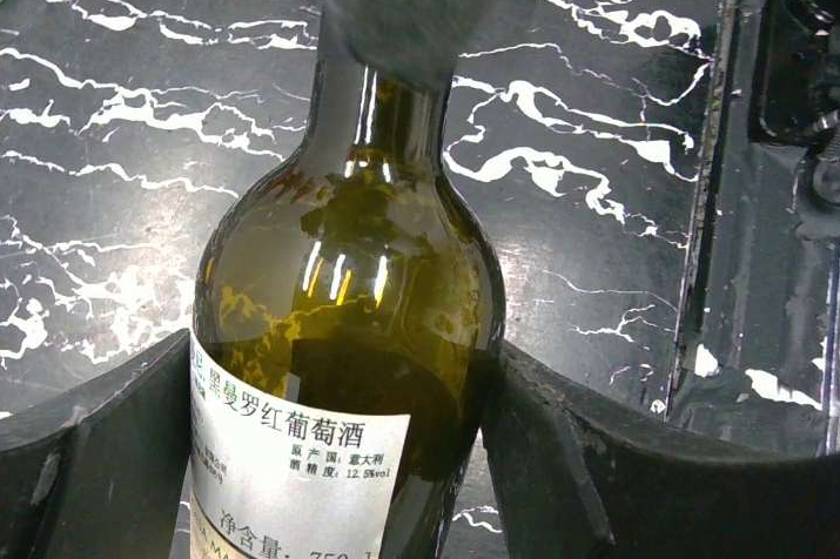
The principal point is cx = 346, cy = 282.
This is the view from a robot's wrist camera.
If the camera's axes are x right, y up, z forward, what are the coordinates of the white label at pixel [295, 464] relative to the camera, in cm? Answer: (-1.0, -3.5, 9.8)
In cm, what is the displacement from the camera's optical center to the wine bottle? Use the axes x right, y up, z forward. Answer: (0.1, -0.3, 9.3)
